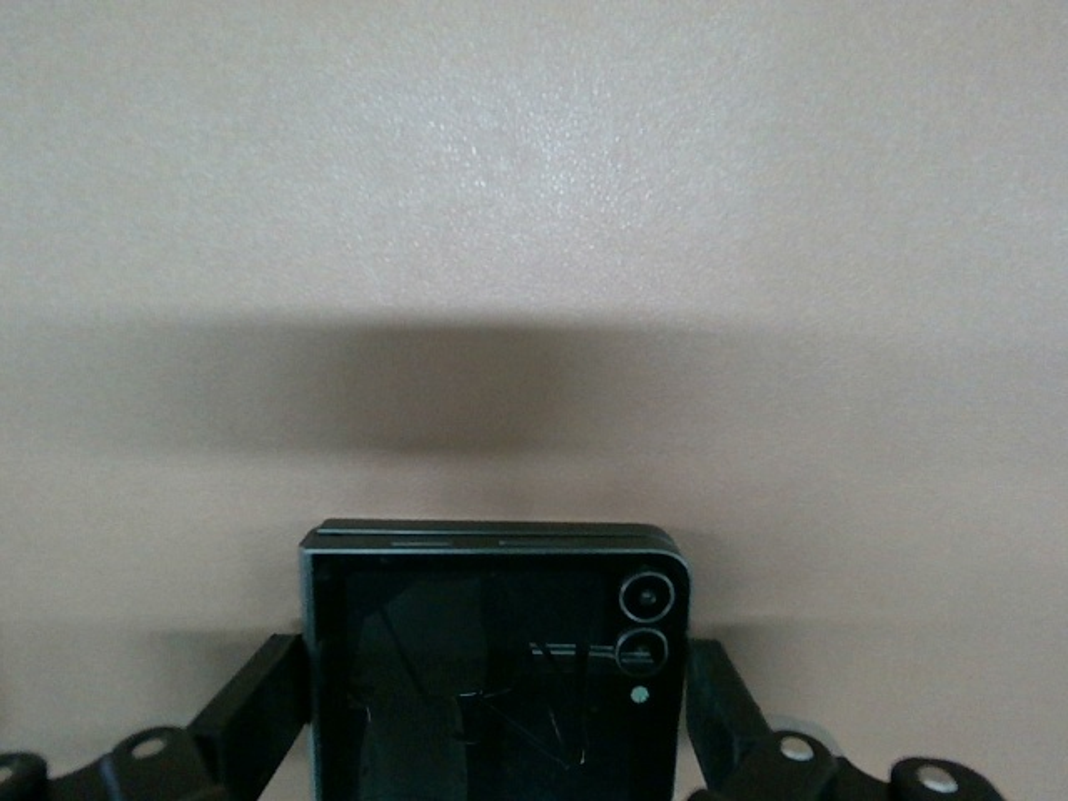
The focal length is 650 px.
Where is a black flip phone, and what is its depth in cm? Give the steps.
Position in the image: (498, 659)
Edges: (312, 659), (685, 659)
Size in the image = 685 - 312 = 373 px
Physical size ≈ 7.9 cm
Depth = focal length × physical size / size in the image = 650 × 7.9 / 373 = 13.8 cm
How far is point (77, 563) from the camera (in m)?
0.145
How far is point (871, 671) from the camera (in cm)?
16.4
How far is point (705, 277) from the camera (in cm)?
14.1
